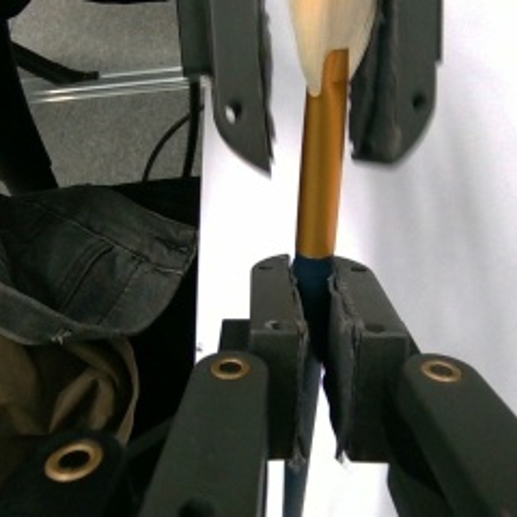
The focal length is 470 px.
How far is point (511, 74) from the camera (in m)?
0.265
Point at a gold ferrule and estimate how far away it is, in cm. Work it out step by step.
Position in the image: (326, 106)
Opposite edges: (314, 257), (330, 53)
Apparent size = sqrt((330 - 314)^2 + (257 - 53)^2) = 205 px
Real size ≈ 3.7 cm
Depth = focal length * real size / apparent size = 470 * 3.7 / 205 = 8.5 cm
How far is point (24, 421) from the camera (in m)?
0.262
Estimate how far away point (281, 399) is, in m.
0.078
